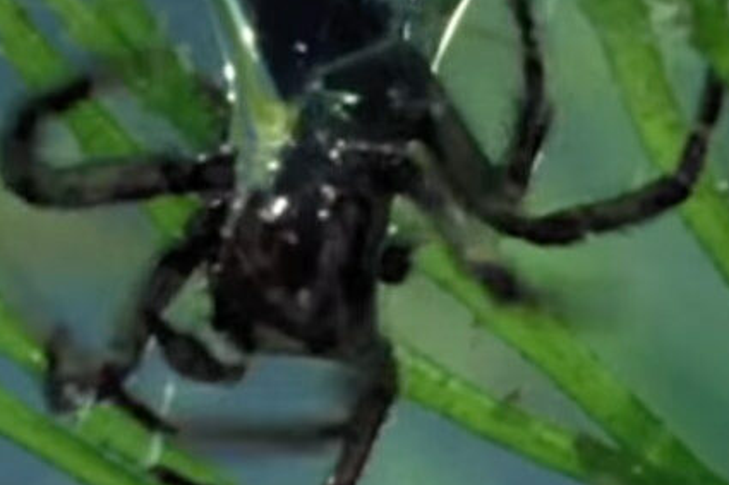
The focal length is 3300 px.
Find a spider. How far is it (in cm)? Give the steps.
Location: (316, 192)
Edges: (48, 403), (536, 23)
Size in pixels = sqrt((536 - 48)**2 + (403 - 23)**2) = 619 px
True size ~ 1.6 cm
Depth = focal length * true size / size in pixels = 3300 * 1.6 / 619 = 8.5 cm
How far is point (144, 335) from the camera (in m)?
0.089
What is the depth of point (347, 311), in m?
0.086
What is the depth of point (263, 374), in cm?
9.3
